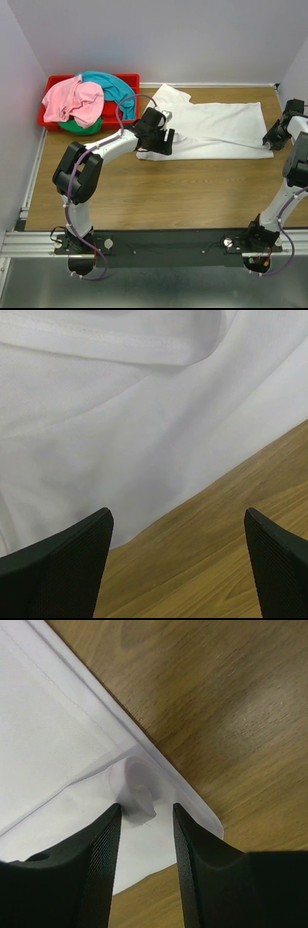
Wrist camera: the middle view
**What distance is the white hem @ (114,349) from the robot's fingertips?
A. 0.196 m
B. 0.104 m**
B

